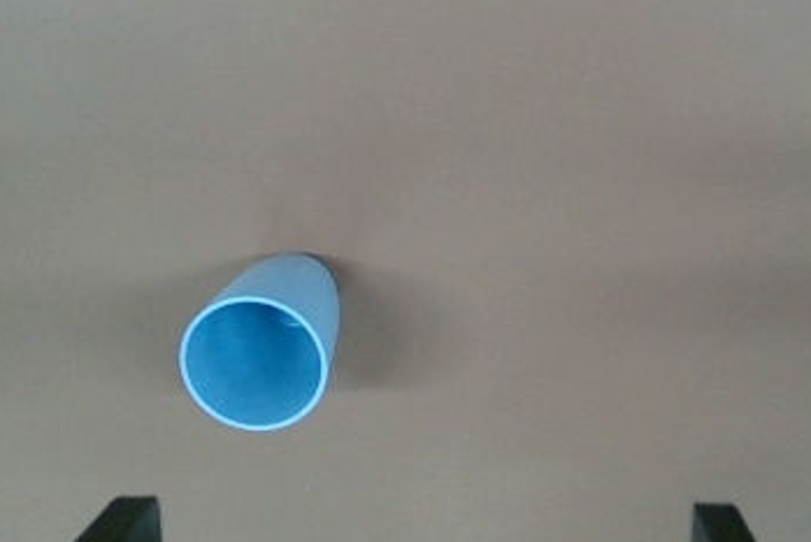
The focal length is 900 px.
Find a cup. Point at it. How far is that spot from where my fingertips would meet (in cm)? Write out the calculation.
Where the fingertips would meet: at (434, 524), depth ≈ 16.4 cm
Cup: at (259, 345), depth ≈ 54.7 cm
Forward = object depth - fingertip depth = 54.7 - 16.4 = 38.3 cm
Right of the fingertips ≈ -13.2 cm
Down from the fingertips ≈ 3.1 cm
Straight-line distance = sqrt(forward^2 + right^2 + down^2) = sqrt(38.3^2 + (-13.2)^2 + 3.1^2) = 40.6 cm
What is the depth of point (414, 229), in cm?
56.7
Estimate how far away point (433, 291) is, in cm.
57.9
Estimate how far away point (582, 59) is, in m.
0.54
